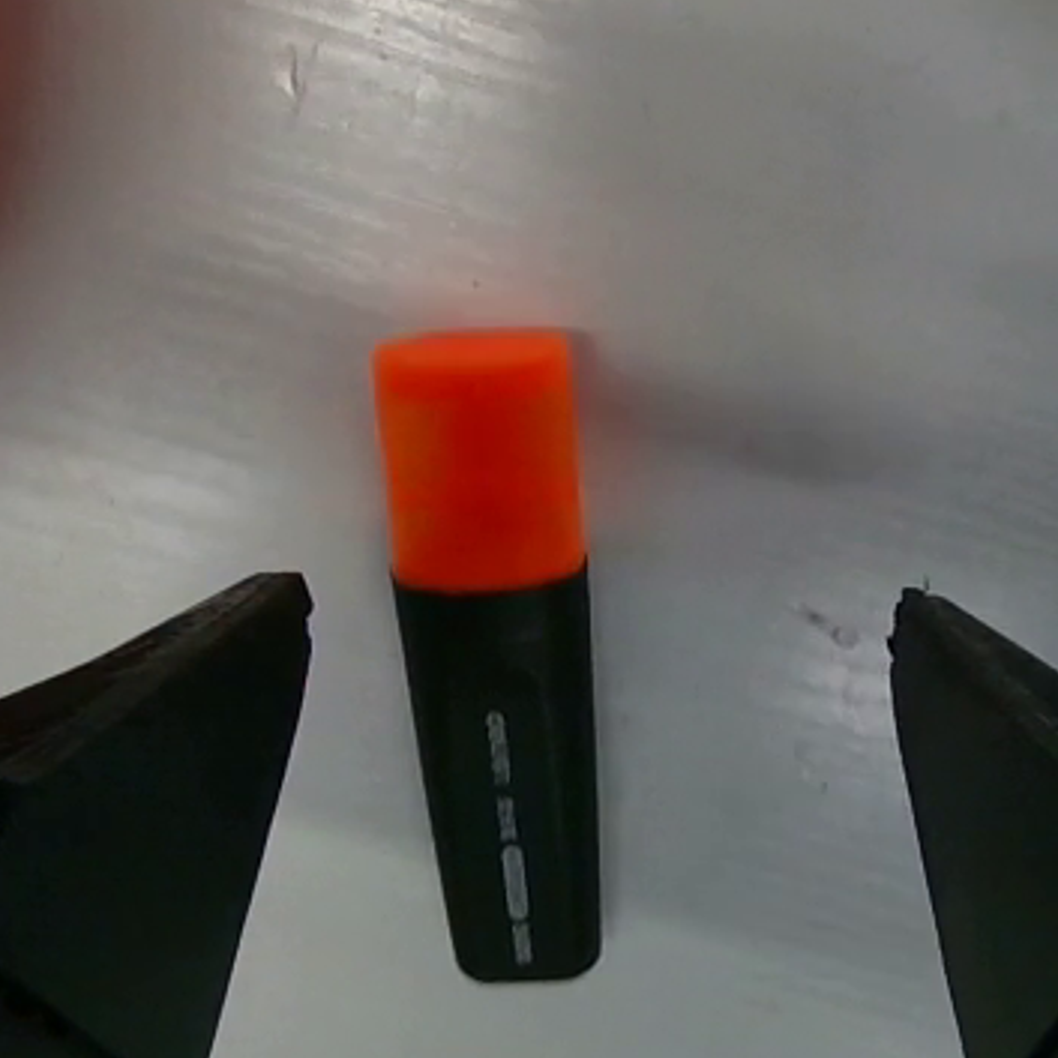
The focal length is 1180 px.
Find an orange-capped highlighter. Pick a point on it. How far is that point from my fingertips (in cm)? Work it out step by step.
Where the fingertips would meet: at (590, 613), depth ≈ 14.9 cm
Orange-capped highlighter: at (475, 403), depth ≈ 15.0 cm
Forward = object depth - fingertip depth = 15.0 - 14.9 = 0.1 cm
Right of the fingertips ≈ -1.5 cm
Down from the fingertips ≈ -2.7 cm
Distance = √(forward² + right² + down²) = √(0.1² + (-1.5)² + (-2.7)²) = 3.1 cm
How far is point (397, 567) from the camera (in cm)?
16.2
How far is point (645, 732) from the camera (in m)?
0.185
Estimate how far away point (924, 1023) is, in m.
0.205
